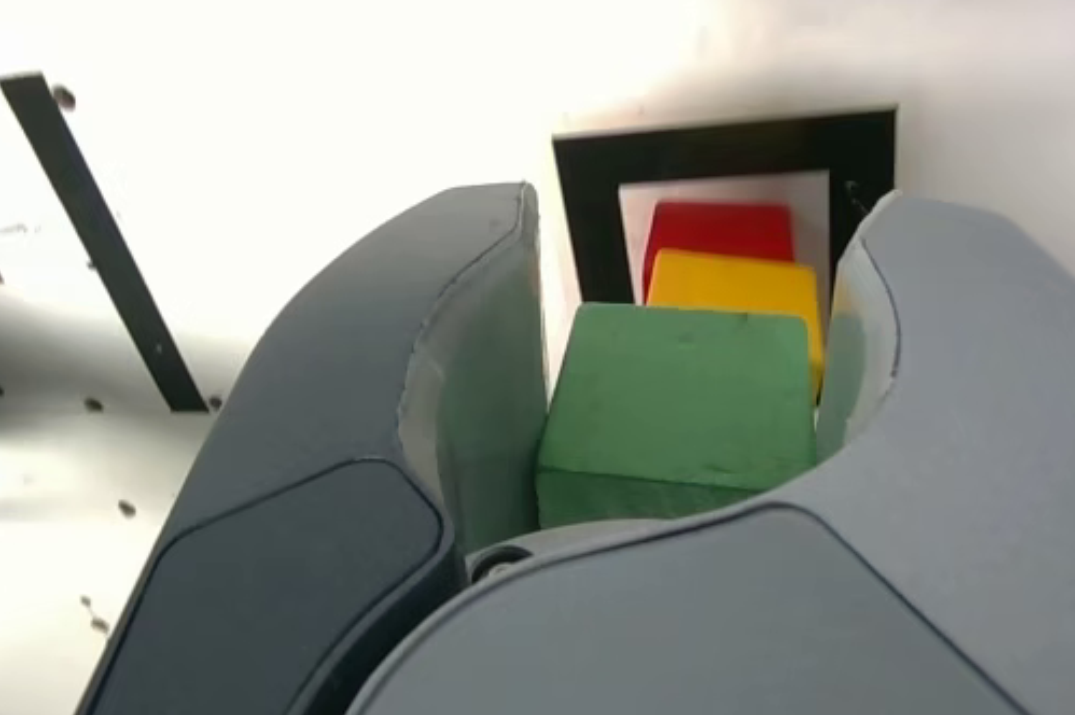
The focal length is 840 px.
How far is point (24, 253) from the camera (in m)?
0.328
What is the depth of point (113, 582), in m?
0.444
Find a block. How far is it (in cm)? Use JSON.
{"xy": [692, 278], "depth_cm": 21.5}
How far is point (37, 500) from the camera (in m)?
0.418
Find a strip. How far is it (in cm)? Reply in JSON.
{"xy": [26, 93], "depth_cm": 28.8}
